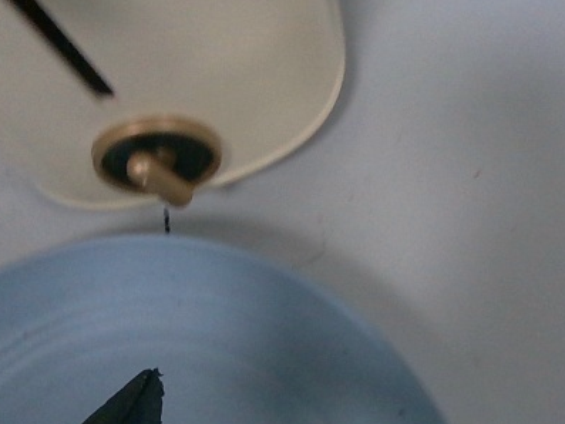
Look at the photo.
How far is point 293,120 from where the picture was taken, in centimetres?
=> 18.7 centimetres or so.
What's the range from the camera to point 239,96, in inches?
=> Maybe 6.5 inches.
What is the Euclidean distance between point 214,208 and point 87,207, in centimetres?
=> 4.4 centimetres or so.
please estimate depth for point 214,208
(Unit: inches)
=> Approximately 8.4 inches.
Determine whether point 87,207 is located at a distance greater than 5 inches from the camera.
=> yep
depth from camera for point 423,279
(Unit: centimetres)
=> Estimated at 18.6 centimetres.
